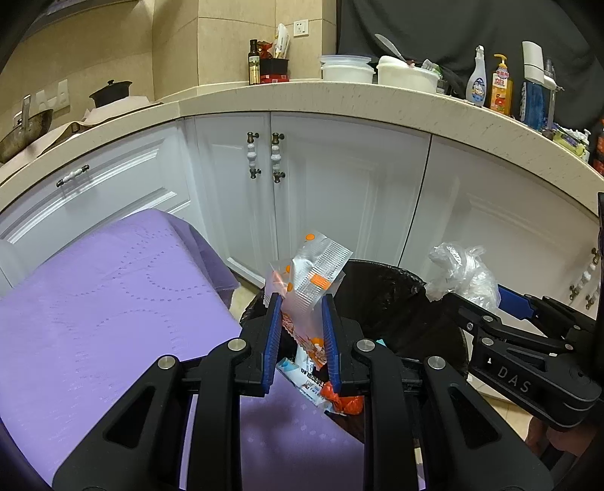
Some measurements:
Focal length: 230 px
**Question:** which of point (265, 408) and point (297, 166) does the camera see from farther away
**Answer:** point (297, 166)

**Question:** Does the photo show a purple tablecloth?
**Answer:** yes

**Question:** At which pixel can you see a dark bottle, and how far away, in millimeters?
**Answer:** (254, 62), 708 mm

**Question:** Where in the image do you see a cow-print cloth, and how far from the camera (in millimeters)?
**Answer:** not in frame

